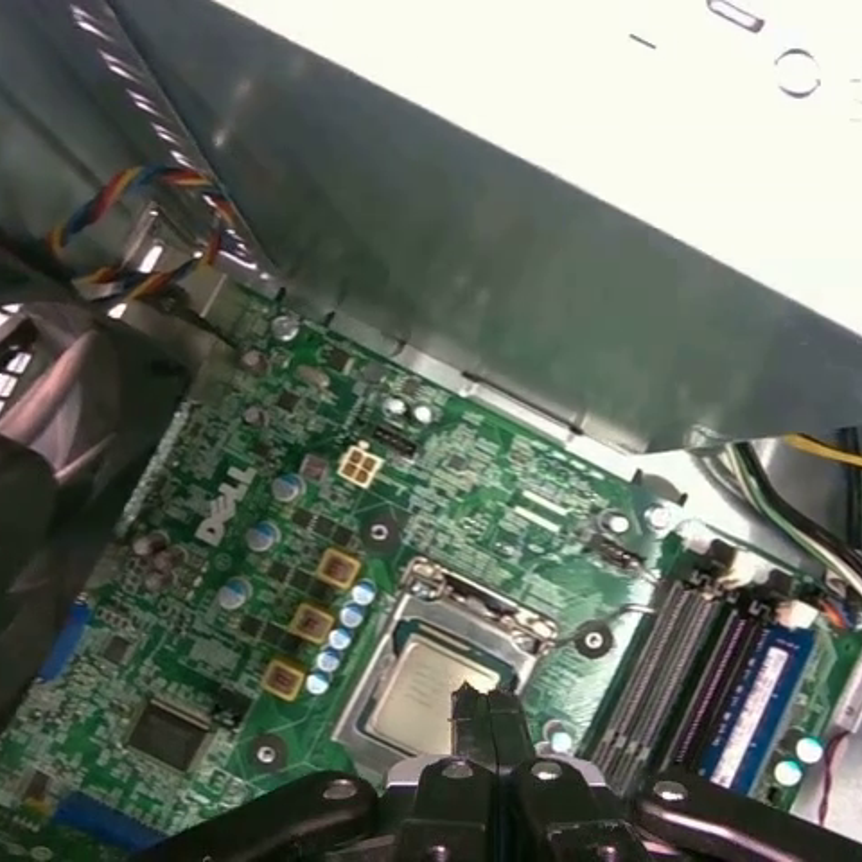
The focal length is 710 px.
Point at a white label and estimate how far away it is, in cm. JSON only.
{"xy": [209, 530], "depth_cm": 21.9}
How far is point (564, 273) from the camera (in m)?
0.115
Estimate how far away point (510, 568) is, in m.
0.224
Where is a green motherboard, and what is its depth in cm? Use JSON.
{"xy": [254, 645], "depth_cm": 21.8}
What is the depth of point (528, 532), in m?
0.225
